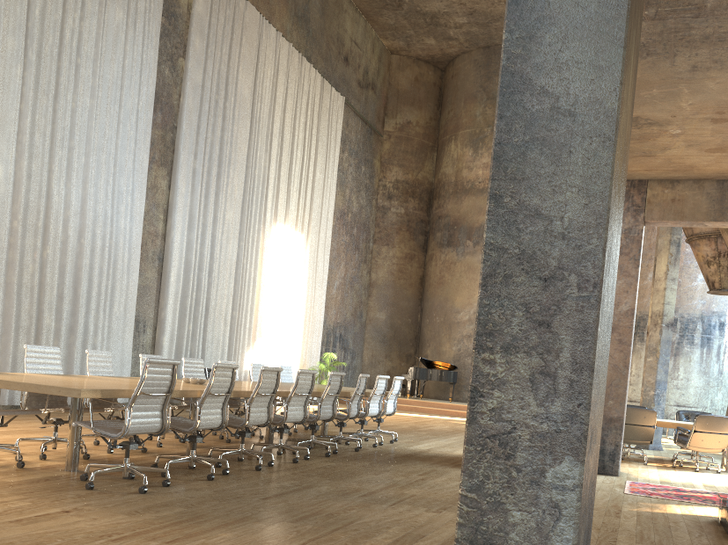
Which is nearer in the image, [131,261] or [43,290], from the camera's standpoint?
[43,290]

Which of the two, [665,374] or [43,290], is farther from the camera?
[665,374]

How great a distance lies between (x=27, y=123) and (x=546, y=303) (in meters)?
10.4

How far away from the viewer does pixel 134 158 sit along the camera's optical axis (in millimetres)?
13841

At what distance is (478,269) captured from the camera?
2454cm

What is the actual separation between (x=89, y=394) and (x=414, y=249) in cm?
2160

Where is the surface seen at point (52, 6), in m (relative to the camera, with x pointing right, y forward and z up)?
(-4.58, 11.98, 3.86)

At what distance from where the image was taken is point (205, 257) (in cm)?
1592

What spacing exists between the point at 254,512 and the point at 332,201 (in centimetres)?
1735

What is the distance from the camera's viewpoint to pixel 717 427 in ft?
37.5

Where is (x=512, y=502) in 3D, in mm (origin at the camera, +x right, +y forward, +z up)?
(553, 2784, -849)

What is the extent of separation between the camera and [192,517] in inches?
194

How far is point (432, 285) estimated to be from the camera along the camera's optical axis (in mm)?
25834

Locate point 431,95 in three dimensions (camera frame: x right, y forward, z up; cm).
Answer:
(229, 2738, 592)

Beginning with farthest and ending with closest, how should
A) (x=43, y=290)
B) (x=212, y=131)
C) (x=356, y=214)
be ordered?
(x=356, y=214), (x=212, y=131), (x=43, y=290)

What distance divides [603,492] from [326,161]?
15031 millimetres

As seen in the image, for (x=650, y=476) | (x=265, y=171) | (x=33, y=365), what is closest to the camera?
(x=33, y=365)

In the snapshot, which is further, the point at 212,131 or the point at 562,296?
the point at 212,131

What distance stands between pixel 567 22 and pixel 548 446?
155 cm

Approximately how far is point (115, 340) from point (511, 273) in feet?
38.1

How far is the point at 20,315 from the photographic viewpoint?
37.1 ft

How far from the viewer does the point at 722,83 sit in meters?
7.07

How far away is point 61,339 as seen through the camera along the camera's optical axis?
12.0m
